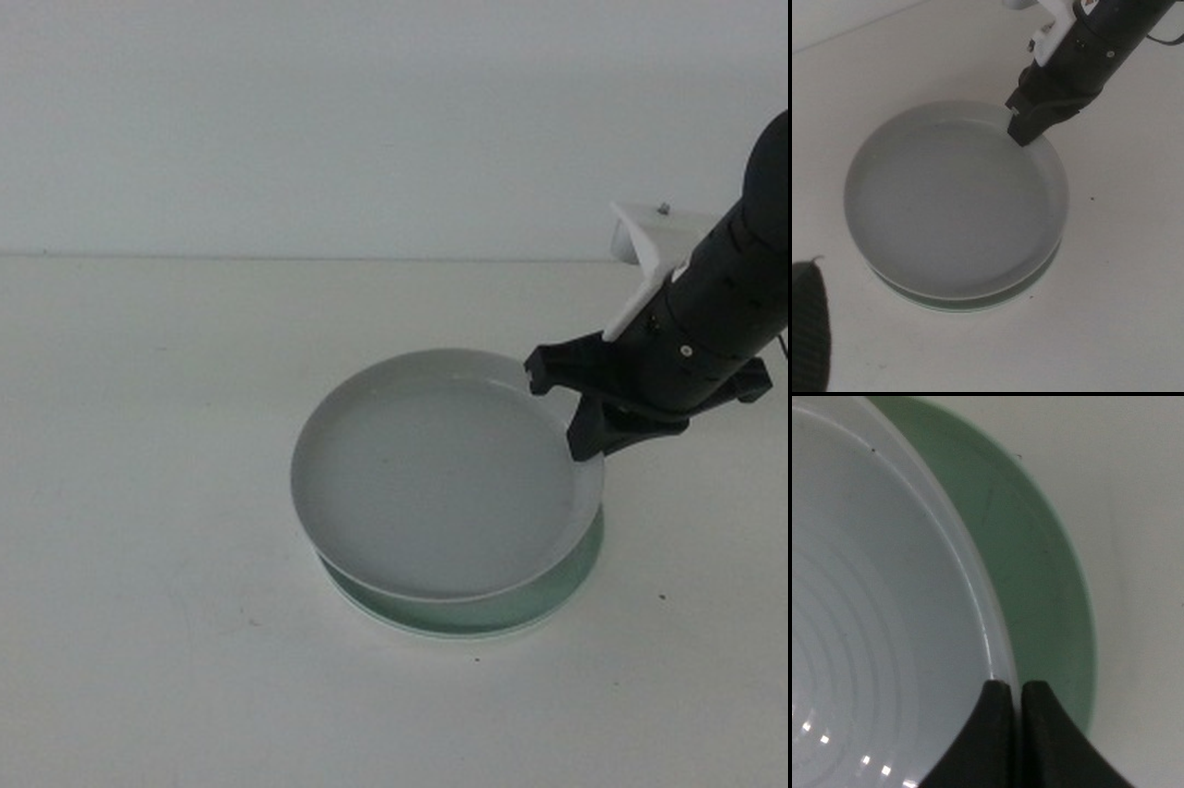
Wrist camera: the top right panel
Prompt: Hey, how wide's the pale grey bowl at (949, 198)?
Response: Approximately 0.197 m.

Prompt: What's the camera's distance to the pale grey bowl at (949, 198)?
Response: That's 0.575 m.

